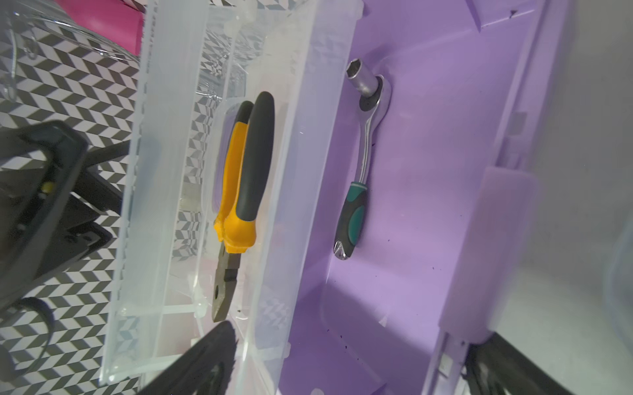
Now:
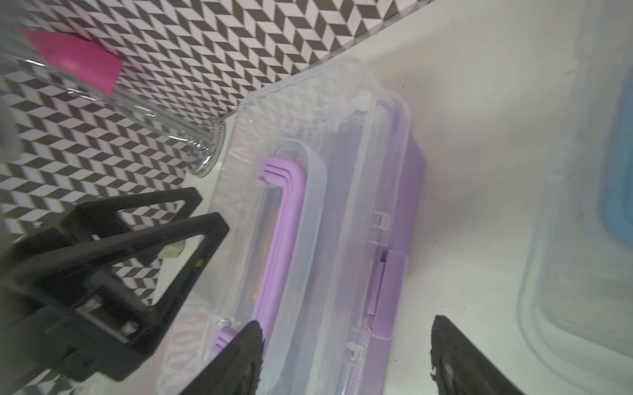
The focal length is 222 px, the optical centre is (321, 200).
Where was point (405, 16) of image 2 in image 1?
out of view
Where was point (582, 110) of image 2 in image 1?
out of view
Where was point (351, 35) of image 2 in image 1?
out of view
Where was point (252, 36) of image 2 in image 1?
out of view
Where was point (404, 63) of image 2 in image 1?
out of view
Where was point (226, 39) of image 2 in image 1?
out of view
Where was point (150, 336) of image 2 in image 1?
moved
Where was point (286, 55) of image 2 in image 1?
out of view
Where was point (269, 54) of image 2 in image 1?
out of view
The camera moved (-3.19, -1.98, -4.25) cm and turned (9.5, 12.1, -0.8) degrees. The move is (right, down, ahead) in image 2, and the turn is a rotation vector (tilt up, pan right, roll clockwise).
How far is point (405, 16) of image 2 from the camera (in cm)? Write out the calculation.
Same point in image 1: out of view, so can't triangulate
Depth by eye ≈ 29.9 cm
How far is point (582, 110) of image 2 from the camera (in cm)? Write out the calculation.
Same point in image 1: out of view, so can't triangulate
Depth by eye ≈ 16.5 cm
